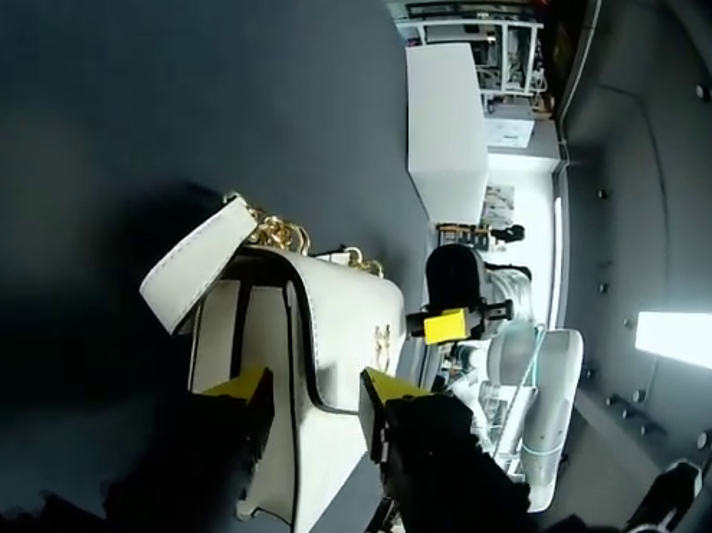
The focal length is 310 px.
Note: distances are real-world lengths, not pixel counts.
how far apart pixel column 55, row 243 and pixel column 508, row 99
4713 millimeters

For pixel column 55, row 243 and pixel column 524, row 194, whose distance to the camera is larger?
pixel column 524, row 194

How far is pixel column 377, row 226 away from pixel column 312, row 109?
194 millimeters

Pixel column 508, row 99 is how far from the camera?
3448 millimeters

Along the optical axis, what's the offset from pixel column 377, row 226 to pixel column 548, row 197?
4106 millimeters

Is it pixel column 216, row 112 or pixel column 312, row 109 that's farther from the camera?
pixel column 312, row 109

